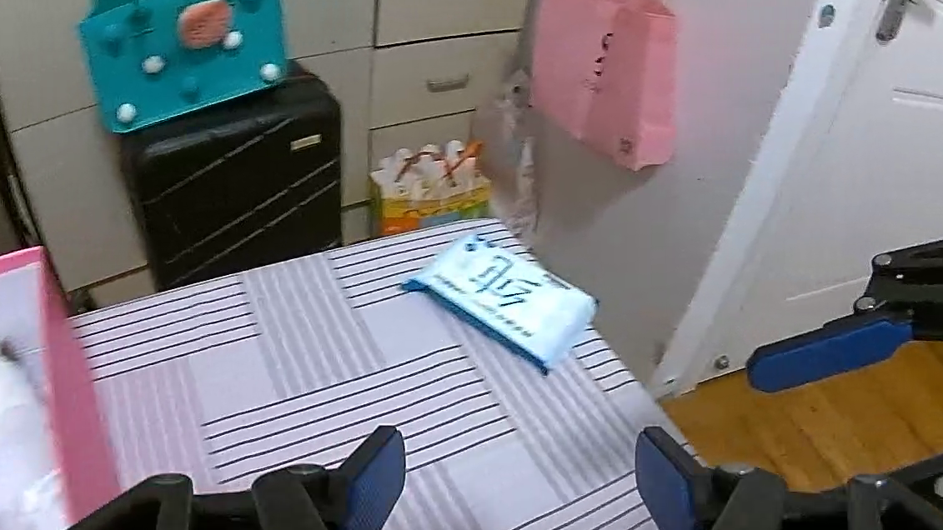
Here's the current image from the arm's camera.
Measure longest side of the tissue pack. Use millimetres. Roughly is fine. 114 mm.
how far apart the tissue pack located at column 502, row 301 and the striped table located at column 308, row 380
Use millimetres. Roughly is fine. 141 mm.
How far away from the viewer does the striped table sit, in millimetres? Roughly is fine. 374 mm.
